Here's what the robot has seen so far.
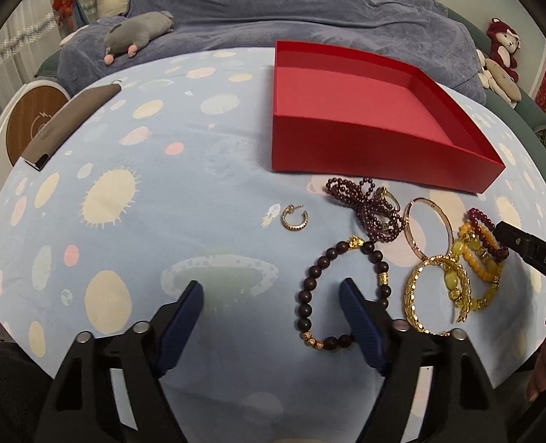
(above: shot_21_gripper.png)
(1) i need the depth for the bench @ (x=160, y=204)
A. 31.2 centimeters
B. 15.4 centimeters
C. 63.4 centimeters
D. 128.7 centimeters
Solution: B. 15.4 centimeters
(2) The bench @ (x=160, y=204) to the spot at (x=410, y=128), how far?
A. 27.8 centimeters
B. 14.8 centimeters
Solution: A. 27.8 centimeters
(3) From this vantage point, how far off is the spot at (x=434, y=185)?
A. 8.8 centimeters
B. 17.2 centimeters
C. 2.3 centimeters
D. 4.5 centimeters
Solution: B. 17.2 centimeters
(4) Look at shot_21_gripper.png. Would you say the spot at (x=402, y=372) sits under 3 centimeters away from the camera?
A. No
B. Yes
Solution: A. No
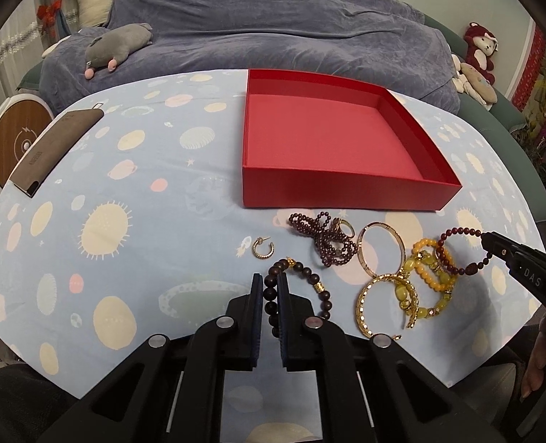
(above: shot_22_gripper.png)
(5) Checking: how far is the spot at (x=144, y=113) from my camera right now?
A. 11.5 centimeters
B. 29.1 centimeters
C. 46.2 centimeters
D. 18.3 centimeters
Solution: B. 29.1 centimeters
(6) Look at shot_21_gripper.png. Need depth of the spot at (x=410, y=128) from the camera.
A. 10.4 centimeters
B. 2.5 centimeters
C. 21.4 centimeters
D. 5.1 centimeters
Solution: C. 21.4 centimeters
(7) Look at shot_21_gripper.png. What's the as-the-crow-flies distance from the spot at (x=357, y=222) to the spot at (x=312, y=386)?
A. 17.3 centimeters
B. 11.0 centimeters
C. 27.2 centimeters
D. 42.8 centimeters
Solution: B. 11.0 centimeters
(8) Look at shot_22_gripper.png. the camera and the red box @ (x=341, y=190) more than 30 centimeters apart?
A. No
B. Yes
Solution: A. No
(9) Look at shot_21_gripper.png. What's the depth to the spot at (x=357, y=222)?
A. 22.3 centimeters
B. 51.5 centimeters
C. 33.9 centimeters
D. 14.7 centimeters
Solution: D. 14.7 centimeters
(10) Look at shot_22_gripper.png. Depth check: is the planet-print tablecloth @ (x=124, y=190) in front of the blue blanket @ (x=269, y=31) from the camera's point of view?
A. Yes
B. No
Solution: A. Yes
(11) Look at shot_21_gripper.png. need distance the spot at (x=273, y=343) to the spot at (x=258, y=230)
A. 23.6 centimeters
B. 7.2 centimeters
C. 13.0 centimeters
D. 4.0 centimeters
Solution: B. 7.2 centimeters
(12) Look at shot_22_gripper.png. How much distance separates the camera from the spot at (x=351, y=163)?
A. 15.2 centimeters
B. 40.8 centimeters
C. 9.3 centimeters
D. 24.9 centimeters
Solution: D. 24.9 centimeters
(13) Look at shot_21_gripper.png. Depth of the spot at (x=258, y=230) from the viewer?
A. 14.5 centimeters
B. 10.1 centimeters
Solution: A. 14.5 centimeters
